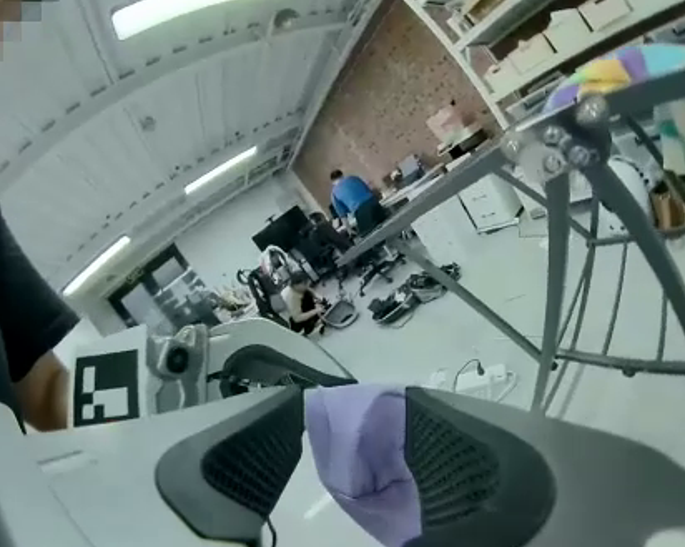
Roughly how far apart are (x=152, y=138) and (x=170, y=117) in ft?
1.069

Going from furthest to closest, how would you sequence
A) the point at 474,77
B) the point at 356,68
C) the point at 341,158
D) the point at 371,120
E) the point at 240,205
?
1. the point at 240,205
2. the point at 341,158
3. the point at 371,120
4. the point at 356,68
5. the point at 474,77

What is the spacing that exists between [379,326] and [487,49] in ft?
8.302

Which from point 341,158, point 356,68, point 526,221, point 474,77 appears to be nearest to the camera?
point 474,77

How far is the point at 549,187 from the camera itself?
17.9cm

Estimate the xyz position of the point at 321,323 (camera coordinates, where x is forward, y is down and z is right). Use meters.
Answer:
(2.964, 0.596, -0.249)

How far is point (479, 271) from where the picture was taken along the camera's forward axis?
1750mm

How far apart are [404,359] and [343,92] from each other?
338.7cm

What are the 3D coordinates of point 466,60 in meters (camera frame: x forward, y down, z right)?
(1.249, -1.410, 0.812)

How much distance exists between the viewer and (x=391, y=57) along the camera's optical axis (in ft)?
7.096

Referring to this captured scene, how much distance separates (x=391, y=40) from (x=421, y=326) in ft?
9.235

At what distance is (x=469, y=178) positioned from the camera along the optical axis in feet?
0.795

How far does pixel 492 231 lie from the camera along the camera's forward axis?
6.977ft

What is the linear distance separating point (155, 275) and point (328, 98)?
4458 millimetres

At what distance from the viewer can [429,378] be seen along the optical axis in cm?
122.6

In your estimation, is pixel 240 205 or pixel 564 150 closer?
pixel 564 150

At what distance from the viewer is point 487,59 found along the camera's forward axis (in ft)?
5.018

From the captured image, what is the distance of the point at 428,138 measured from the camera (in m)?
2.581

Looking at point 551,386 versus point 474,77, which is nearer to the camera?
point 551,386

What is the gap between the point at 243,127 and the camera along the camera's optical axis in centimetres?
331.5

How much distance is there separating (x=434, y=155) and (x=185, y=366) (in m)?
3.125

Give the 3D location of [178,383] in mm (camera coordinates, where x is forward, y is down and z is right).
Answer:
(150, 76, -113)

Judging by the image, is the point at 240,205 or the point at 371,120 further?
the point at 240,205
